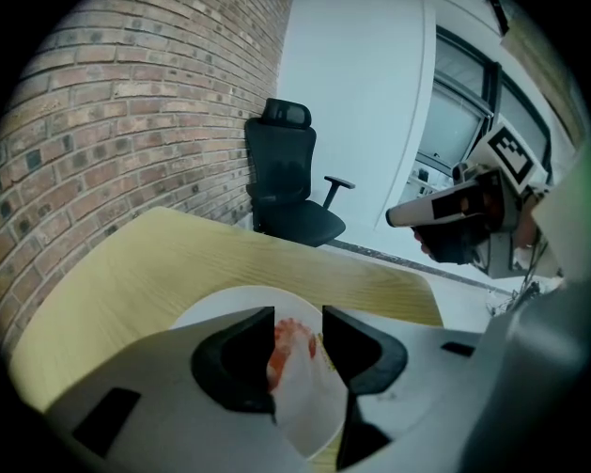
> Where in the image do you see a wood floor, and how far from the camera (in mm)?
Not found.
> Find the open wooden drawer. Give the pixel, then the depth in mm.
No open wooden drawer in this image.
